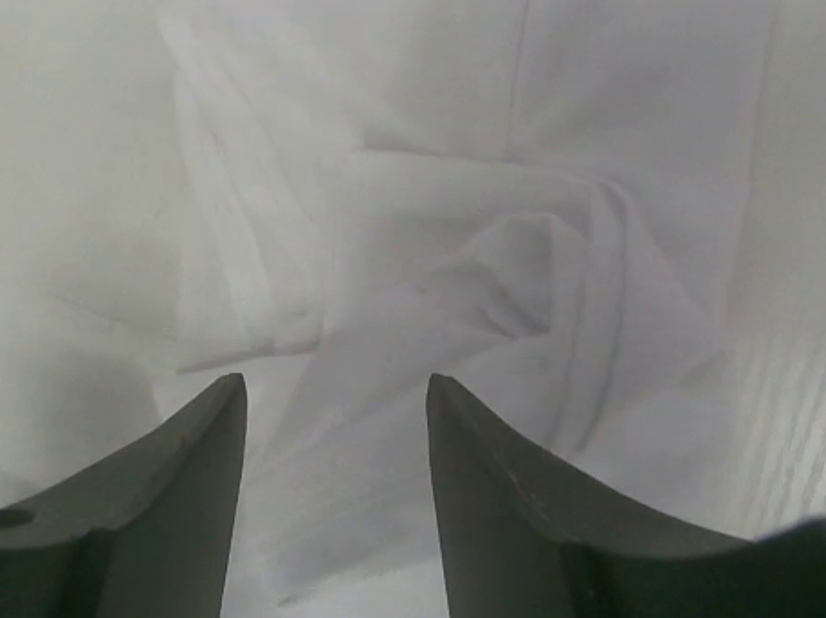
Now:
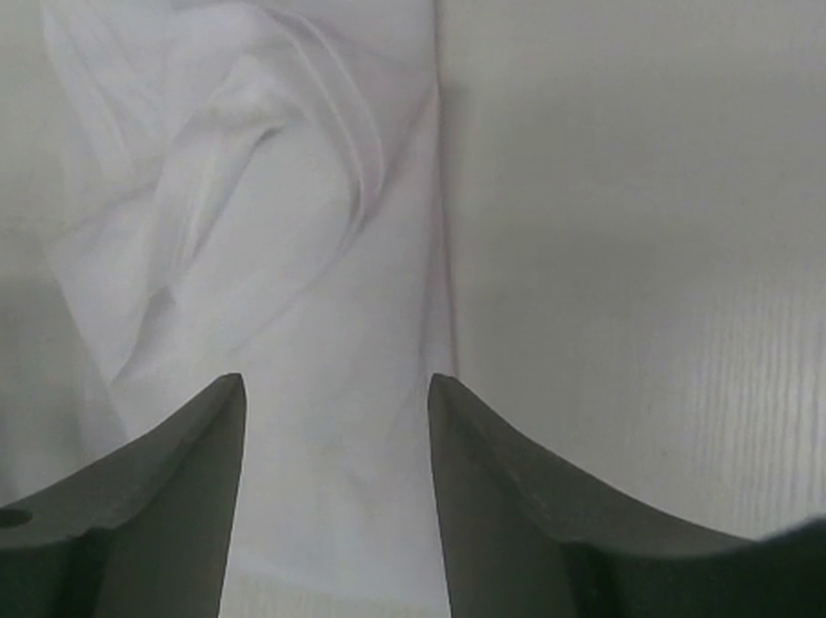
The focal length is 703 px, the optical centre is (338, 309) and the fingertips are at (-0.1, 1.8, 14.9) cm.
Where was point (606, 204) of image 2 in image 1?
out of view
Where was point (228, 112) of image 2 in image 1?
[435, 285]
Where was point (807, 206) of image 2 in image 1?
out of view
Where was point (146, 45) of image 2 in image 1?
[318, 171]
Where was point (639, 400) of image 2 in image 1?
out of view
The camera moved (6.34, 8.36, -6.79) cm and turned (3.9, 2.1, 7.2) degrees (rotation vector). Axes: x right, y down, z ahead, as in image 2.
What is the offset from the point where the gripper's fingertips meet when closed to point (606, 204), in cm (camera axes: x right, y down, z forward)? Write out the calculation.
Same point in image 1: out of view, so can't triangulate
Estimated depth ≈ 23.7 cm
Right of the camera = (x - centre x) · depth / focal length = (606 - 338) · 23.7 / 703 = 9.0 cm
Down from the camera = (y - centre y) · depth / focal length = (204 - 309) · 23.7 / 703 = -3.5 cm
Offset = (right, down, depth) - fingertips = (9.0, -3.5, 23.7) - (-0.1, 1.8, 14.9) = (9.1, -5.3, 8.8) cm
Between the fingers? no
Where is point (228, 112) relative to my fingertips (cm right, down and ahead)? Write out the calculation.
Same point in image 1: (435, 285)
Lens distortion: small
Without the rotation = (435, 285) rotated by (-3.9, -2.1, -7.2) degrees = (408, 322)
Parallax in y = 322 - 112 = 210 px
Pixels from centre = 322 - 309 = 13 px
Depth = (focal length · move down - pixels from centre · move ahead) / parallax = (703 · 8.36 - 13 · (-6.79)) / 210 = (5877.08 - (-88.27)) / 210 = 5965.35 / 210 = 28.4 cm
Right of the camera = (x - centre x) · depth / focal length = (228 - 338) · 28.4 / 703 = -4.4 cm
Down from the camera = (y - centre y) · depth / focal length = (112 - 309) · 28.4 / 703 = -8.0 cm
Offset = (right, down, depth) - fingertips = (-4.4, -8.0, 28.4) - (-0.1, 1.8, 14.9) = (-4.3, -9.8, 13.5) cm
Between the fingers? no
